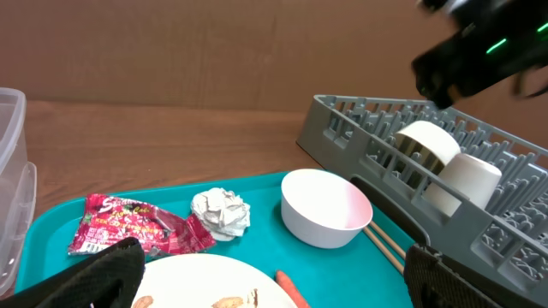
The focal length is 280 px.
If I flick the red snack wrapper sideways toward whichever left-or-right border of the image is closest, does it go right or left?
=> Left.
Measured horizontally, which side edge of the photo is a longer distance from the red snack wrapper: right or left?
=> Right.
